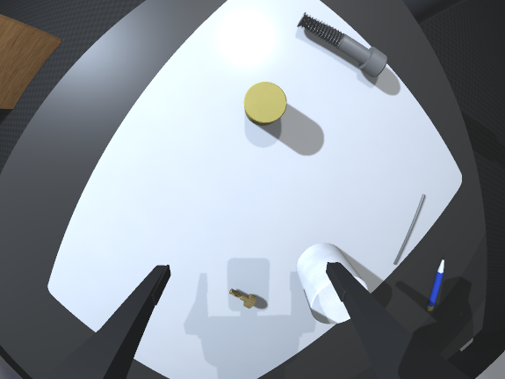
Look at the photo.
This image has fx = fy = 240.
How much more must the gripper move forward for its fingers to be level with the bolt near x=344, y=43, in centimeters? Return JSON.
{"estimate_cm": 8.9}
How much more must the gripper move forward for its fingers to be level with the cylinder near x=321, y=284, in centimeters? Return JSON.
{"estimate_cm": 4.7}
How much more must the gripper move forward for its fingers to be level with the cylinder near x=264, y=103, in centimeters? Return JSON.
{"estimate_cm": 7.3}
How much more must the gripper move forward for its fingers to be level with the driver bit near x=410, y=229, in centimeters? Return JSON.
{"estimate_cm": 10.0}
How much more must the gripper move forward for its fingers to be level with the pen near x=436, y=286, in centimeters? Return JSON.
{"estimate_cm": 9.3}
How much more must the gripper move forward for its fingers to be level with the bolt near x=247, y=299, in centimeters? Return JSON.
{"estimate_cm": 9.3}
